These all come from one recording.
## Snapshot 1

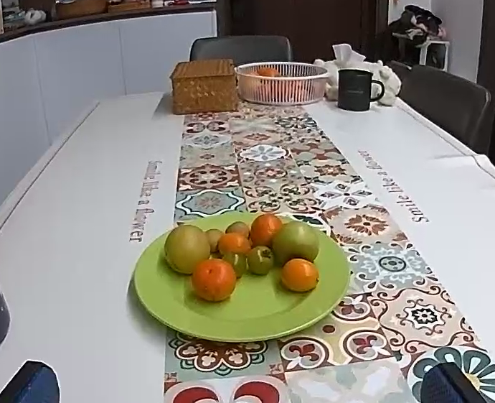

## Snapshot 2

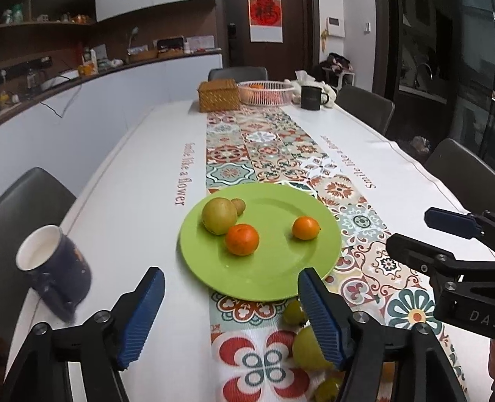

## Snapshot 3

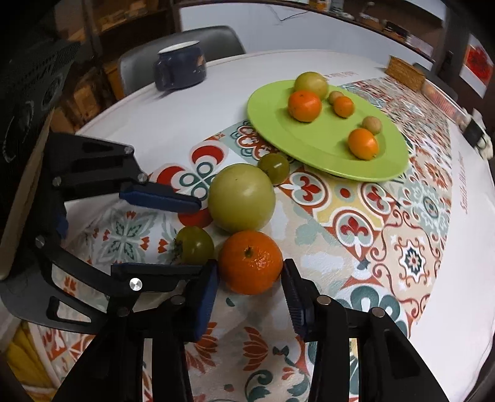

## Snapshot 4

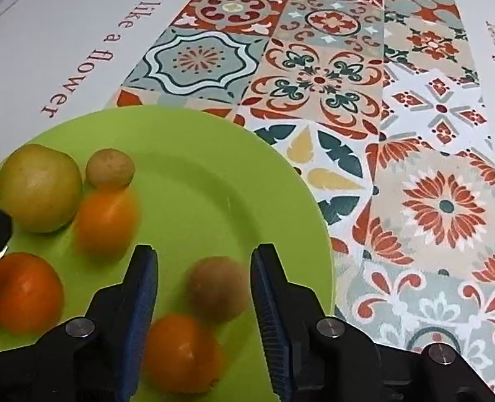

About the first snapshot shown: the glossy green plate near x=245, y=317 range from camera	39.3 cm
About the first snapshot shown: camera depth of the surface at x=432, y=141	85.7 cm
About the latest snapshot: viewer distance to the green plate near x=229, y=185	20.7 cm
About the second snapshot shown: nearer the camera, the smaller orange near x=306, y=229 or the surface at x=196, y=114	The smaller orange near x=306, y=229
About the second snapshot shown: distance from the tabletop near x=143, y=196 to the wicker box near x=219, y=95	56.6 cm
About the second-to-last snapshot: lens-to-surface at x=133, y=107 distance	26.1 cm
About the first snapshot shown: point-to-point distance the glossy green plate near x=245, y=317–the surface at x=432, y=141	64.7 cm
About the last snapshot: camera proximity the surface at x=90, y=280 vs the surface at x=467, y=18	The surface at x=90, y=280
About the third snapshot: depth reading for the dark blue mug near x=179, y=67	23.6 cm
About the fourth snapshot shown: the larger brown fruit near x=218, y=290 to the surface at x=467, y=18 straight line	38.7 cm
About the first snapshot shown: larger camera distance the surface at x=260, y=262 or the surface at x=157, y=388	The surface at x=260, y=262
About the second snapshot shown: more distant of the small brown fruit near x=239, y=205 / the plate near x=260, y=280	The small brown fruit
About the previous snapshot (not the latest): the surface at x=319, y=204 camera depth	15.6 cm
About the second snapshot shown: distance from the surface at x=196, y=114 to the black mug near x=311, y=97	45.4 cm
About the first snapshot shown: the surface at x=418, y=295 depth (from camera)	42.2 cm
